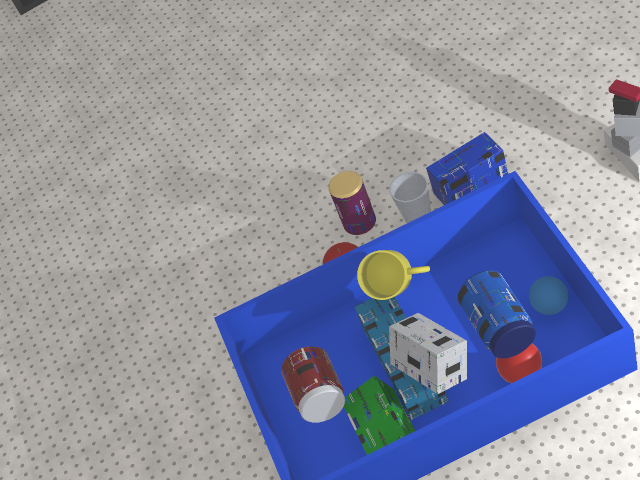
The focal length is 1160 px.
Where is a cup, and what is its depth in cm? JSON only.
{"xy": [411, 195], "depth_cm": 222.5}
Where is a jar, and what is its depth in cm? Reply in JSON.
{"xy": [313, 384], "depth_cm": 189.5}
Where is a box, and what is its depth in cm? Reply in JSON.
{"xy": [467, 168], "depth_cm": 217.2}
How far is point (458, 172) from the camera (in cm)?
217.1
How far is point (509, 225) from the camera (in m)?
2.160
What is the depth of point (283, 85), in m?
2.570
